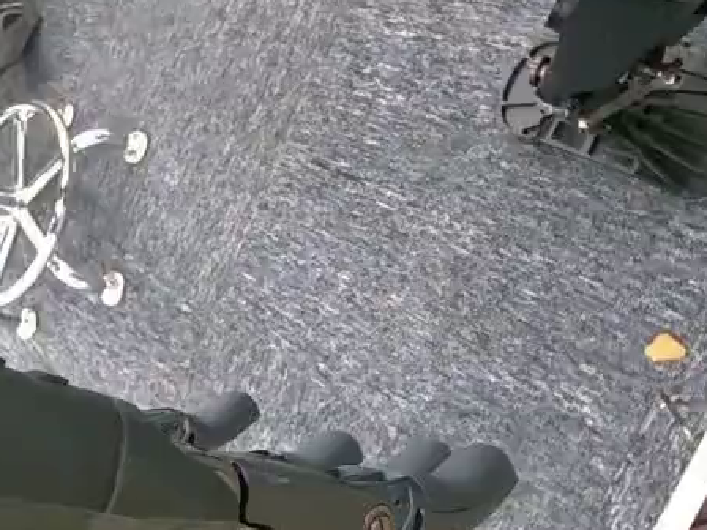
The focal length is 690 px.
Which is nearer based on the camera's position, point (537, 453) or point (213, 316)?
point (537, 453)

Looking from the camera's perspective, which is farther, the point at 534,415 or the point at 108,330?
the point at 108,330

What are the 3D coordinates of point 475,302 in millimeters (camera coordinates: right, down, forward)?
(126, 38, 708)

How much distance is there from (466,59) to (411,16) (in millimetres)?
102

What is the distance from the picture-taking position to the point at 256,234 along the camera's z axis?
0.896 m

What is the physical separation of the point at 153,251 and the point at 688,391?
28.45 inches

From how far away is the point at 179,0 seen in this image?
1.051m

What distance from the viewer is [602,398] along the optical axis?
62.1 centimetres

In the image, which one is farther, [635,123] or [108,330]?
[108,330]

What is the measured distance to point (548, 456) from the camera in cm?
63.7

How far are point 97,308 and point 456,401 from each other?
2.012ft

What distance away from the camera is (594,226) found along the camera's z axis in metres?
0.656

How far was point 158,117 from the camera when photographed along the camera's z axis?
1037 millimetres

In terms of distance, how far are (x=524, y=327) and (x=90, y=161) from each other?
2.537 ft

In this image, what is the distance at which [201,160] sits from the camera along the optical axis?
974mm

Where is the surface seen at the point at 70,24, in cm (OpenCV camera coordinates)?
(-50.4, -42.8, 119.8)

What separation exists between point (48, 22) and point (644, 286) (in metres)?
1.128

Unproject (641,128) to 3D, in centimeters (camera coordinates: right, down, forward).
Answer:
(27.0, -12.8, 64.5)

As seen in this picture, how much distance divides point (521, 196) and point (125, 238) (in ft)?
2.028

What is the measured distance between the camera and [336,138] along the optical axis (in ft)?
2.792

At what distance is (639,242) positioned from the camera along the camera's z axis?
630 mm
